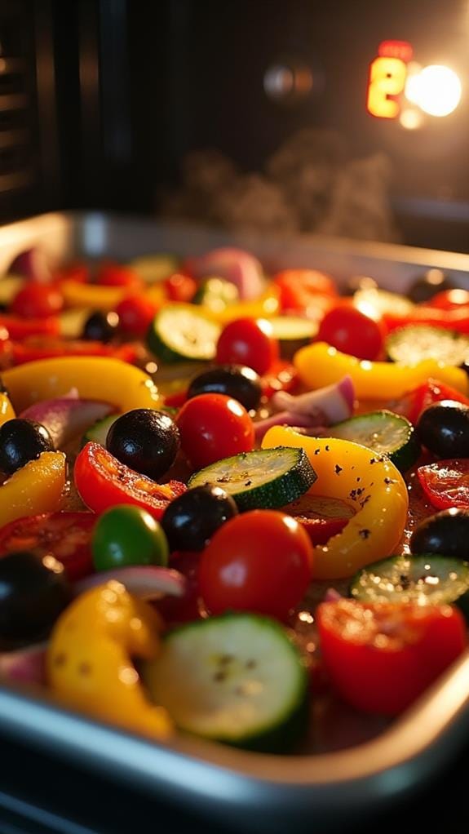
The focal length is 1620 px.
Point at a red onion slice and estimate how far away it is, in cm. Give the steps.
Position in the image: (139, 581)
Edge pixels: (76, 582), (185, 582)
Size in the image = 185 - 76 = 109 px
True size ~ 3.2 cm
Distance = focal length * true size / size in the image = 1620 * 3.2 / 109 = 47.6 cm
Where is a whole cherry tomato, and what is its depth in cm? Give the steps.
Position in the image: (257, 565)
Edge pixels: (201, 593), (308, 538)
Size in the image = sqrt((308 - 201)**2 + (593 - 538)**2) = 120 px
True size ~ 3.5 cm
Distance = focal length * true size / size in the image = 1620 * 3.5 / 120 = 47.2 cm
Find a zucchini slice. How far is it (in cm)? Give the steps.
Position in the image: (231, 681)
Edge pixels: (148, 663), (303, 705)
Size in the image = sqrt((303 - 148)**2 + (705 - 663)**2) = 161 px
True size ~ 4.4 cm
Distance = focal length * true size / size in the image = 1620 * 4.4 / 161 = 44.3 cm
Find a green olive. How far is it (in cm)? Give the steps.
Position in the image: (128, 538)
Edge pixels: (92, 538), (166, 540)
Size in the image = sqrt((166 - 92)**2 + (540 - 538)**2) = 74 px
True size ~ 2.2 cm
Distance = focal length * true size / size in the image = 1620 * 2.2 / 74 = 48.2 cm
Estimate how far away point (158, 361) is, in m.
0.721
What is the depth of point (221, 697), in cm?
43.8
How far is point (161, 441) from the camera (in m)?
0.570
